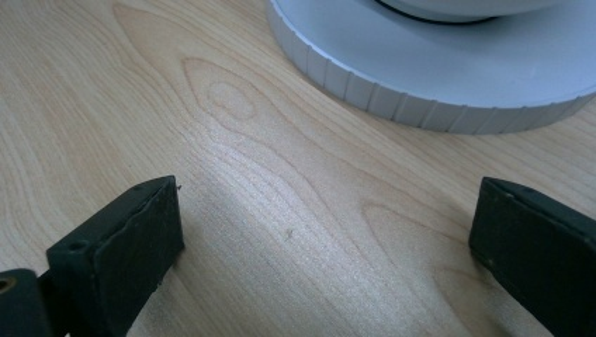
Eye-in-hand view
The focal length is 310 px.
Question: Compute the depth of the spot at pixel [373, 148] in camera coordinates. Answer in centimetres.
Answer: 11.1 centimetres

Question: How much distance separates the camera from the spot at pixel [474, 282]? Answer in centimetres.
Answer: 9.0 centimetres

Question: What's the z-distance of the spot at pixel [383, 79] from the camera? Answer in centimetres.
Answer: 10.8 centimetres

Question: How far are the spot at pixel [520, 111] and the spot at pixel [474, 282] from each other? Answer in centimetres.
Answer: 6.1 centimetres

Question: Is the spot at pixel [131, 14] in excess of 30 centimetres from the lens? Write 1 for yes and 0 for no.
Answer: 0

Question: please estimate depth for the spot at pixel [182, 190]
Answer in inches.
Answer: 4.1 inches

